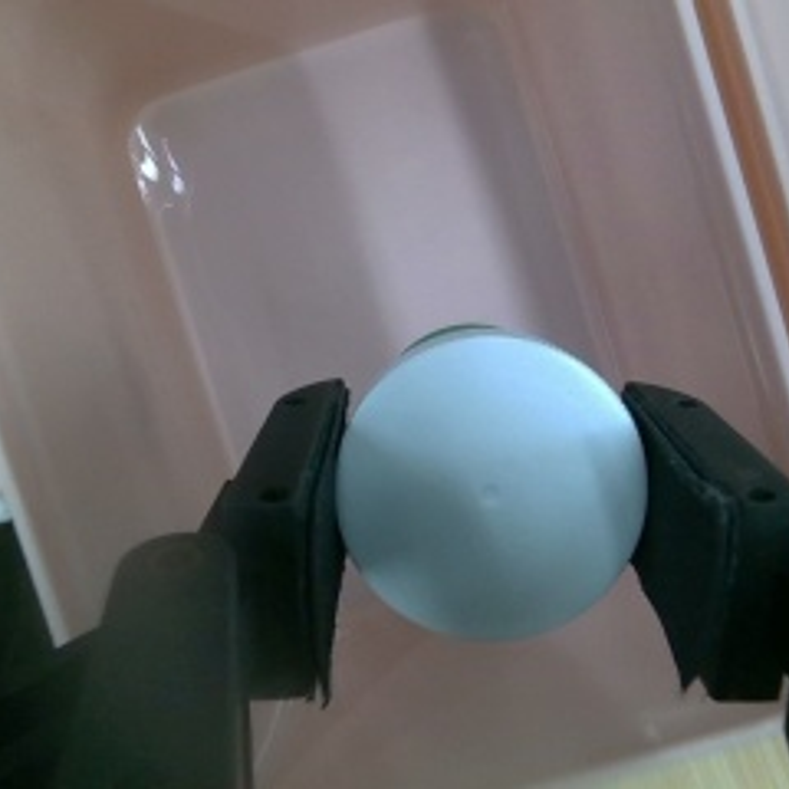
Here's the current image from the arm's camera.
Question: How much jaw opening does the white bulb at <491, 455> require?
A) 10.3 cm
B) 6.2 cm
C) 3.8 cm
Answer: C) 3.8 cm

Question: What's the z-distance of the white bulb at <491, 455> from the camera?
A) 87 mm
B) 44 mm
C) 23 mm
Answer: A) 87 mm

